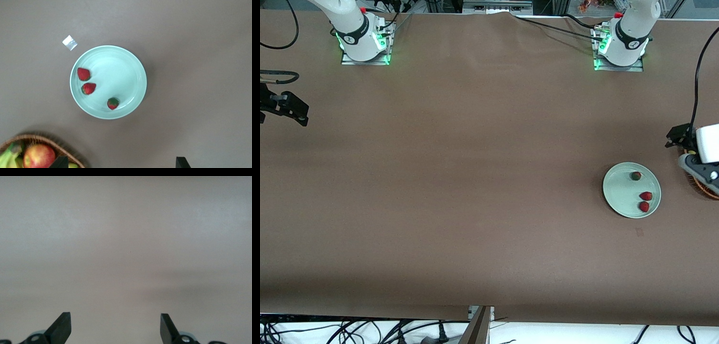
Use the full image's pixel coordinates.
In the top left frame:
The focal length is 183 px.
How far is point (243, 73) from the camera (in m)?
0.537
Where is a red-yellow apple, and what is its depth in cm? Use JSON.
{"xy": [39, 158], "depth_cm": 45.6}
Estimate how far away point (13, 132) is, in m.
0.505
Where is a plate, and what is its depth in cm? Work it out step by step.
Position in the image: (121, 68)
Opposite edges: (69, 82), (147, 82)
Span in pixels = 147 - 69 = 78 px
Actual span ≈ 20.0 cm
Distance from the camera = focal length * actual span / span in pixels = 183 * 20.0 / 78 = 46.9 cm
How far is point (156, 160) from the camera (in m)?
0.585
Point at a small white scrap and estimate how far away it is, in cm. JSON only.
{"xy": [69, 42], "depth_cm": 46.0}
